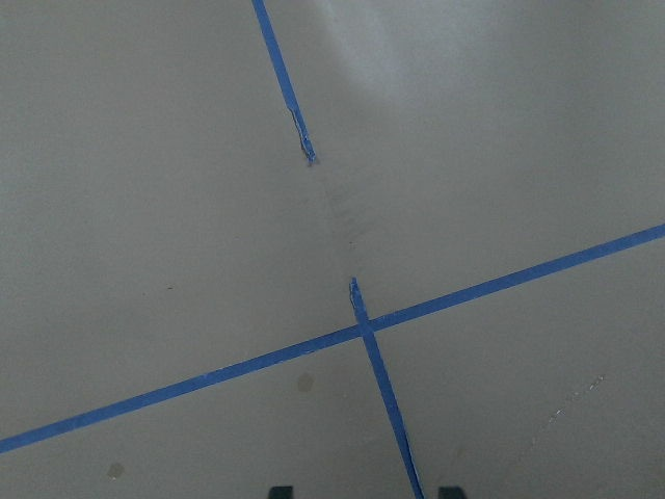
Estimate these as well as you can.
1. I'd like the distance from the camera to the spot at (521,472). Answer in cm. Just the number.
36.7
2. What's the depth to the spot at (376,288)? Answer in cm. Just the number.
39.4
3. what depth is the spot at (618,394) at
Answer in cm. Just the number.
37.5
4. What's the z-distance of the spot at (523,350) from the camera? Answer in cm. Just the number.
38.3
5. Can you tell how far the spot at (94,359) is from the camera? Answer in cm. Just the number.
38.7
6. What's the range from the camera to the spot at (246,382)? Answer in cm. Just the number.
38.2
